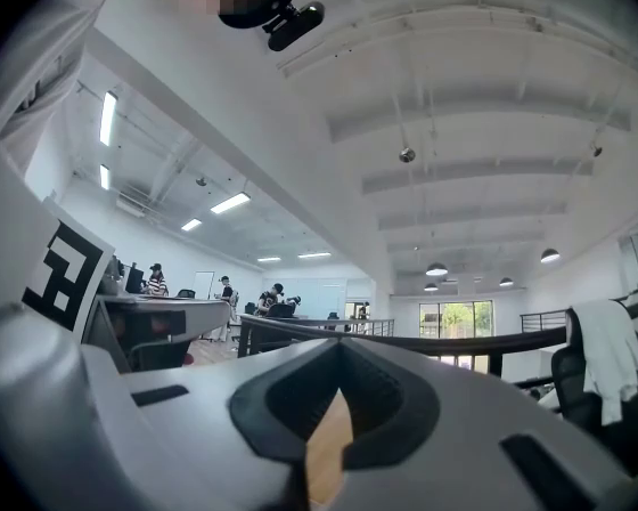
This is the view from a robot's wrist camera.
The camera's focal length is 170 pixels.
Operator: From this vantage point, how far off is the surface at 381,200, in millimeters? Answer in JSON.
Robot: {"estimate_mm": 3698}
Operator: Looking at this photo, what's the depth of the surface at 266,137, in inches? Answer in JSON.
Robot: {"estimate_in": 52.8}
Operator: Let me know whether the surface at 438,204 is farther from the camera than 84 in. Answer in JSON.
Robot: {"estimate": true}
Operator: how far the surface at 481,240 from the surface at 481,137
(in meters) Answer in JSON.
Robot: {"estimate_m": 3.436}
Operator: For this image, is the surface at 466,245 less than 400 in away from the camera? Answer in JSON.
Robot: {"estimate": true}
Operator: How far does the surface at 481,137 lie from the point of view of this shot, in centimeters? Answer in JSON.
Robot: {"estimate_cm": 167.2}
